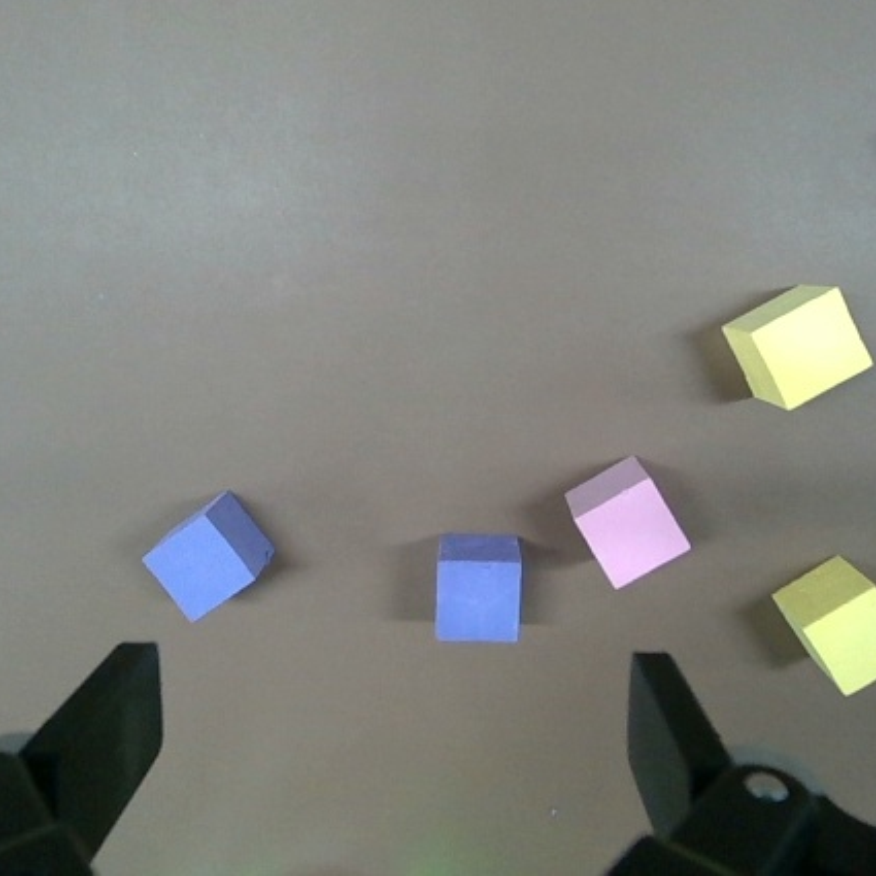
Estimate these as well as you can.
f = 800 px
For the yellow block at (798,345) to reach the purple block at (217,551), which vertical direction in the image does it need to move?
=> Down.
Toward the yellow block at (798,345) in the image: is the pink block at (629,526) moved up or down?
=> Up.
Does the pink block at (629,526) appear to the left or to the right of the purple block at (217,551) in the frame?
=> Right.
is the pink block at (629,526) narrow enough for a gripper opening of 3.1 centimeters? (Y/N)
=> N.
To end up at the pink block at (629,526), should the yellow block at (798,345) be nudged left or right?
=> Left.
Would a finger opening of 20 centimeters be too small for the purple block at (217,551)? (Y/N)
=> N.
